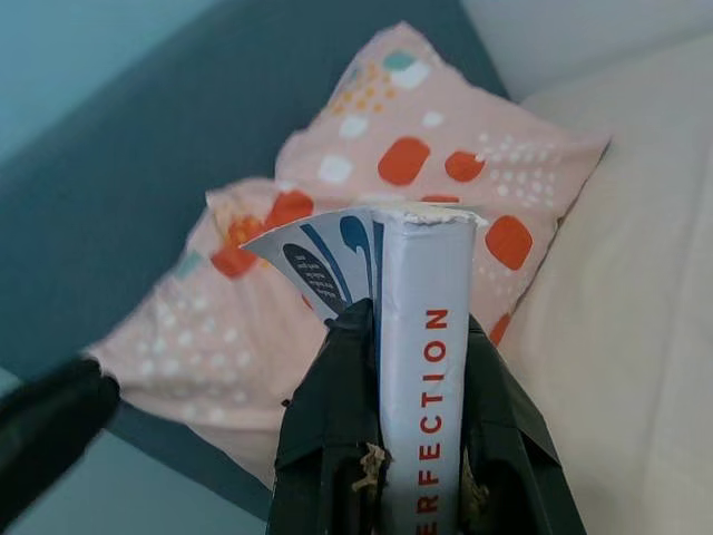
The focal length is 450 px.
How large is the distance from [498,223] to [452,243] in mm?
459

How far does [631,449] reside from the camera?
35.1 cm

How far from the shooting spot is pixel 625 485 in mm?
336

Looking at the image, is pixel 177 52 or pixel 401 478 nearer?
pixel 401 478

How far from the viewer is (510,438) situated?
6.4 centimetres

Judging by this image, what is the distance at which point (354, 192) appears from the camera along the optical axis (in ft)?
1.592

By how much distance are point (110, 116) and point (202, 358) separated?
0.971 ft

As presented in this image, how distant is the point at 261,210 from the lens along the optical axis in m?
0.475

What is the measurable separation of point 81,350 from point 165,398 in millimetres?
124

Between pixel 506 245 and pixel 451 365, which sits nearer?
pixel 451 365

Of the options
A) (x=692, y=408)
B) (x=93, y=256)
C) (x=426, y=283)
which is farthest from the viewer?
(x=93, y=256)

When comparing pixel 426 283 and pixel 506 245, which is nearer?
pixel 426 283

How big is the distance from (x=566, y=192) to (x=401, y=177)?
0.217 meters

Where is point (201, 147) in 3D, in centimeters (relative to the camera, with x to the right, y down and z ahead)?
(-18.9, -14.1, 55.0)

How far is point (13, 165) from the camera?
45.4 centimetres

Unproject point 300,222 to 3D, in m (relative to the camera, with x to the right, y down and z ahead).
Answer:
(-0.017, -0.012, 0.136)

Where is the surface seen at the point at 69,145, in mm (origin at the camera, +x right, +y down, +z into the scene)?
(-305, -126, 479)

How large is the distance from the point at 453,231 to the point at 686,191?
532 mm

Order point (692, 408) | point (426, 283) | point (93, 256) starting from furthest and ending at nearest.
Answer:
point (93, 256)
point (692, 408)
point (426, 283)

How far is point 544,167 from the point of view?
1.766 feet

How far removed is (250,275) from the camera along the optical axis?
437 millimetres

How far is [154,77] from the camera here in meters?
0.525

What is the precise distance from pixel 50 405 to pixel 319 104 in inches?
21.62
